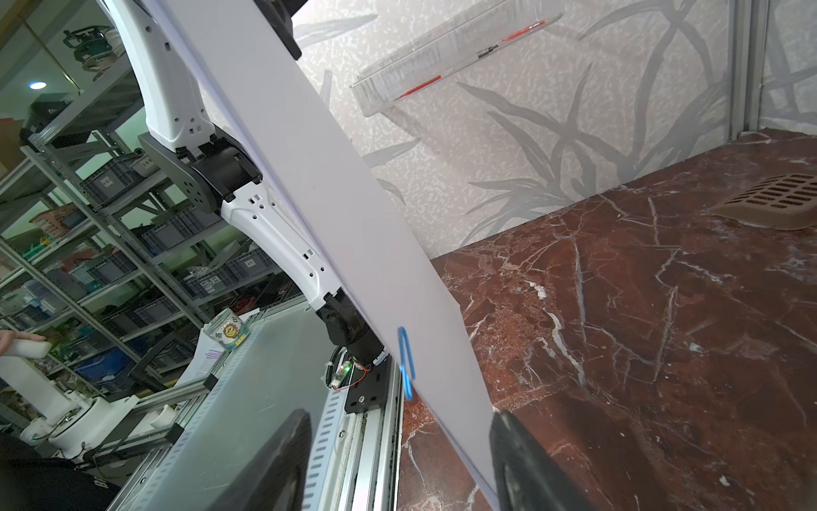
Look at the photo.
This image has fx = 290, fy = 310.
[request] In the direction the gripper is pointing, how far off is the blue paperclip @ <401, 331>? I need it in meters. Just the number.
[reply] 0.051
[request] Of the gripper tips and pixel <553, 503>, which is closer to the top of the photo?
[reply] the gripper tips
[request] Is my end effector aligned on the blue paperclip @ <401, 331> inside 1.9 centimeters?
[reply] yes
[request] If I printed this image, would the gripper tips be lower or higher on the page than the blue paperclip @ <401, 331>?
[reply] lower
